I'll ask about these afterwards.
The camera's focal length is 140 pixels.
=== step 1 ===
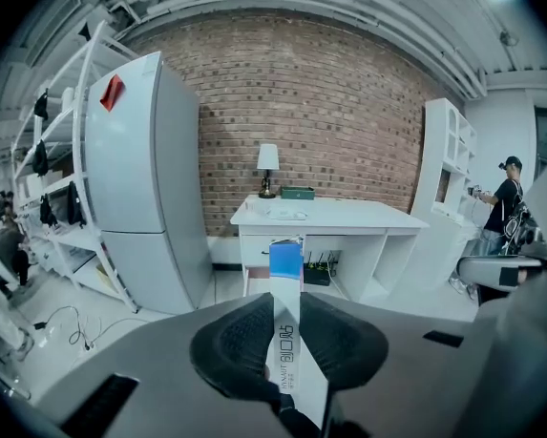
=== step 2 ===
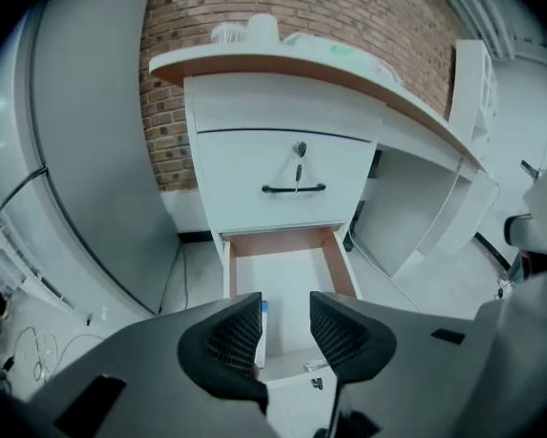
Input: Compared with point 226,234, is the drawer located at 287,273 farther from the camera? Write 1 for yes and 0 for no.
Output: 1
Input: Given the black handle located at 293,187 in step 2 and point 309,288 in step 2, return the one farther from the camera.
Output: Farther: point 309,288 in step 2
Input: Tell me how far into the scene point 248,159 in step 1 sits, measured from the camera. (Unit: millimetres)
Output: The camera is 1135 mm from point 248,159 in step 1.
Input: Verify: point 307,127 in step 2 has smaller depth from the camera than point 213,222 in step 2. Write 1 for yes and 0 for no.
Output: 1
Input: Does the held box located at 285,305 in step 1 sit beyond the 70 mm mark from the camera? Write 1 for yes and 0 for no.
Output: 1
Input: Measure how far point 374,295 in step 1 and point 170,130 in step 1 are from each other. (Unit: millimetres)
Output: Just about 1870 mm.
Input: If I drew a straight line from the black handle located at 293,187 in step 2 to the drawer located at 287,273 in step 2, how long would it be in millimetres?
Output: approx 270 mm
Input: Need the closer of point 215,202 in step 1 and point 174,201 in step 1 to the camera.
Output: Point 174,201 in step 1 is closer.
